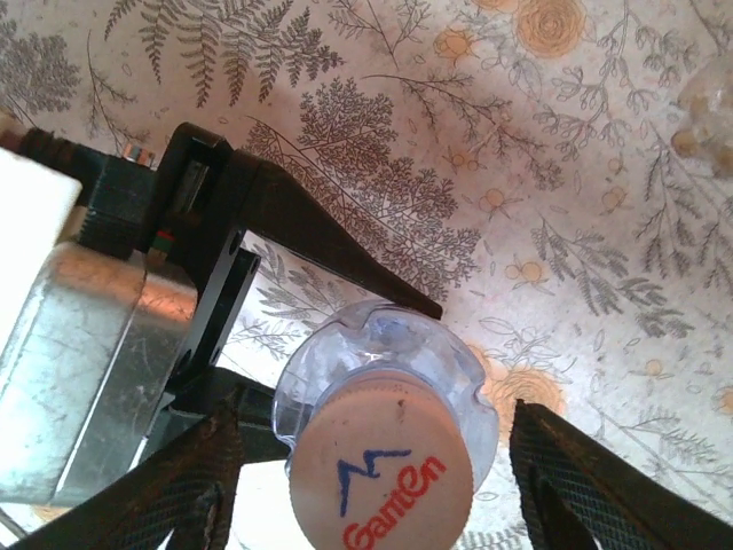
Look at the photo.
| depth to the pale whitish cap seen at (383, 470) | 86 mm. |
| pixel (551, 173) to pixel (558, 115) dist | 34 mm. |
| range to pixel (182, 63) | 265 mm. |
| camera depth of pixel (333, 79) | 261 mm. |
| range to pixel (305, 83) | 262 mm. |
